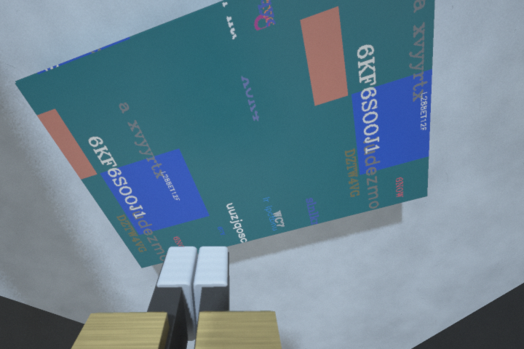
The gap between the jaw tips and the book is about 8.6 cm.
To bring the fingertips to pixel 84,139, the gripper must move 7.4 cm left, 2.9 cm up and 7.4 cm forward.
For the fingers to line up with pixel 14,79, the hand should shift 11.8 cm left.
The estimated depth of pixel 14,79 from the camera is 15.2 cm.
